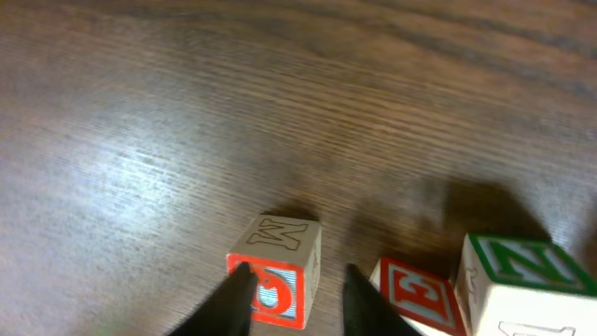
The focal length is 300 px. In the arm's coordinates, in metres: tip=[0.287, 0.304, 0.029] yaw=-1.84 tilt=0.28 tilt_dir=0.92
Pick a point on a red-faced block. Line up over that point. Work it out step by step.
Red-faced block: at (420, 293)
Spot straight below the gripper: (305, 252)
Error right in the image ≈ 0.041 m
Error up in the image ≈ -0.017 m
Image right, in the arm's axes = (cos(yaw), sin(yaw)) = (cos(-1.84), sin(-1.84)) = (-0.266, -0.964)
Image up, in the arm's axes = (-sin(yaw), cos(yaw)) = (0.964, -0.266)
Move = error right × image right + error up × image up = 0.041 × (-0.266, -0.964) + (-0.017) × (0.964, -0.266) = (-0.027, -0.035) m
Goal = tip + move = (0.287, 0.304) + (-0.027, -0.035) = (0.260, 0.269) m
Distance to move = √((-0.027)² + (-0.035)²) = 0.044 m
Lined up to begin with (within 0.02 m)? 0.044 ≥ 0.02, so no
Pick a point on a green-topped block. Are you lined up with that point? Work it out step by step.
Green-topped block: at (525, 288)
Spot straight below the gripper: (305, 252)
Error right in the image ≈ 0.066 m
Error up in the image ≈ 0.003 m
Image right, in the arm's axes = (cos(yaw), sin(yaw)) = (cos(-1.84), sin(-1.84)) = (-0.266, -0.964)
Image up, in the arm's axes = (-sin(yaw), cos(yaw)) = (0.964, -0.266)
Move = error right × image right + error up × image up = 0.066 × (-0.266, -0.964) + 0.003 × (0.964, -0.266) = (-0.015, -0.064) m
Goal = tip + move = (0.287, 0.304) + (-0.015, -0.064) = (0.272, 0.240) m
Distance to move = √((-0.015)² + (-0.064)²) = 0.066 m
Lined up (within 0.02 m)? 0.066 ≥ 0.02, so no
